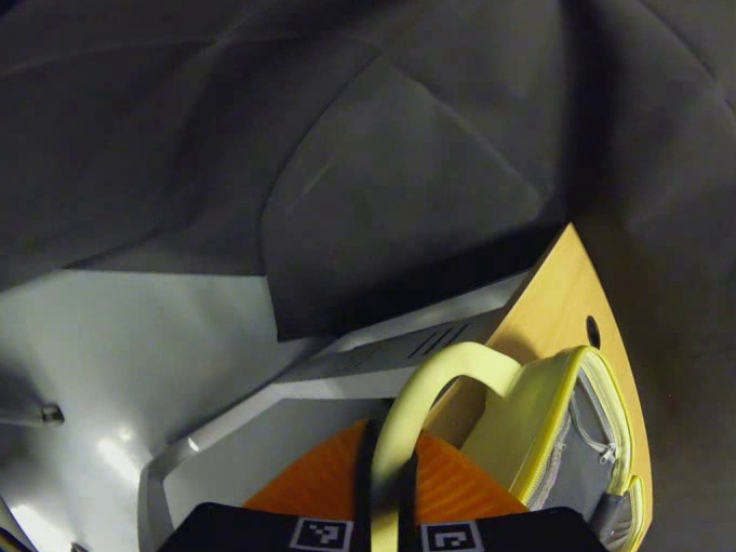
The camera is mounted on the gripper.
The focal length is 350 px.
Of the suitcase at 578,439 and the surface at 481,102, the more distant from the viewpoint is the surface at 481,102.
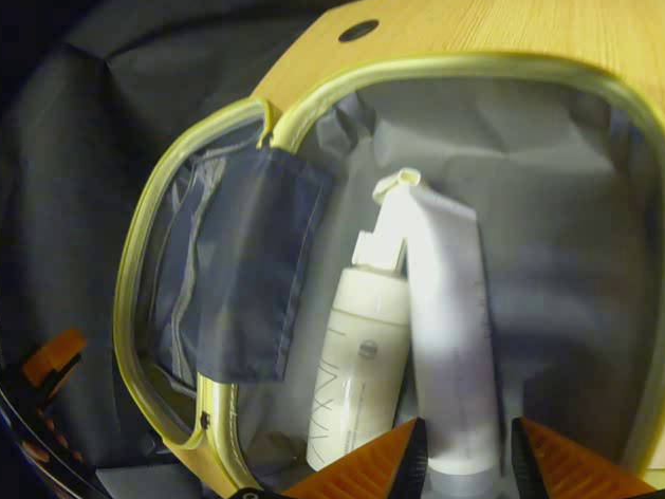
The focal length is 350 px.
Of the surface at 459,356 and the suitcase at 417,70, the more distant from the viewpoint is the suitcase at 417,70.
